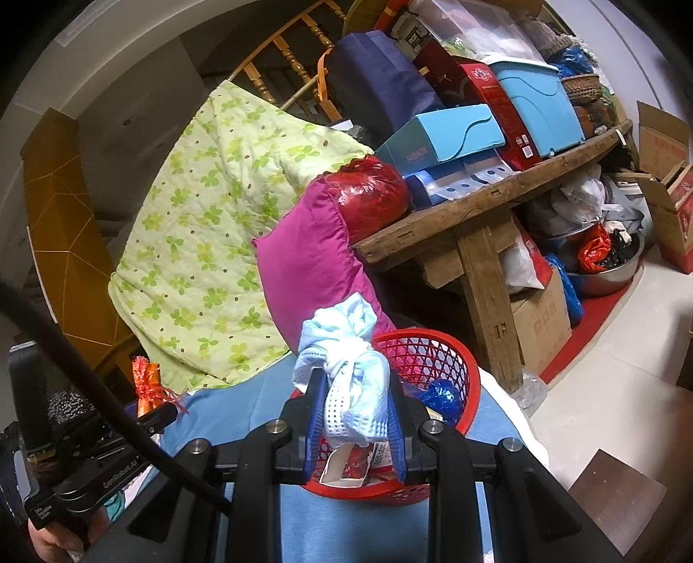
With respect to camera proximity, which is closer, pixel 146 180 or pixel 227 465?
pixel 227 465

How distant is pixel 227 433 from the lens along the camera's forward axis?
60.5cm

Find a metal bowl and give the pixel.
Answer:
(611, 272)

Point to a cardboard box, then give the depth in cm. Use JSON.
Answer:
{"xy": [541, 325], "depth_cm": 68.3}

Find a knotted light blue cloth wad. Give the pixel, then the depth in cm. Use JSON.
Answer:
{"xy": [346, 368], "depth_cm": 11.4}

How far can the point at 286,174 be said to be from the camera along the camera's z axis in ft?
2.31

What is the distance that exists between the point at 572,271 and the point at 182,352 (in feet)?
5.62

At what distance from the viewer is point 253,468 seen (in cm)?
6.0

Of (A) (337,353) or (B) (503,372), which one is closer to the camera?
(A) (337,353)

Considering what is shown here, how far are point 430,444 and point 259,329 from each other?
43.37 inches

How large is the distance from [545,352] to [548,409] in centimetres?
20.1

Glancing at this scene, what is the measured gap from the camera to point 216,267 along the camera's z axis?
1.12 meters

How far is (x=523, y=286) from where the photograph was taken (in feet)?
2.04

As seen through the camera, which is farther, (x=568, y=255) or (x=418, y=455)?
(x=568, y=255)

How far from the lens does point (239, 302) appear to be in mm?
1132

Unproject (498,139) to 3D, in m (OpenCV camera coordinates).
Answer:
(0.337, -0.380, 0.452)

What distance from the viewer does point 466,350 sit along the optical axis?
267 mm

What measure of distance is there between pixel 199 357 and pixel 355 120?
109.4cm

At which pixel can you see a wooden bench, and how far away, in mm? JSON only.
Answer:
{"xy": [484, 203], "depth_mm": 459}

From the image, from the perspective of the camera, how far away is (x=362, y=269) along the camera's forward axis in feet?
1.39

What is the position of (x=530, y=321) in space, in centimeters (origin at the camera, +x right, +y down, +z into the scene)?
(53.7, 5.1, 66.6)
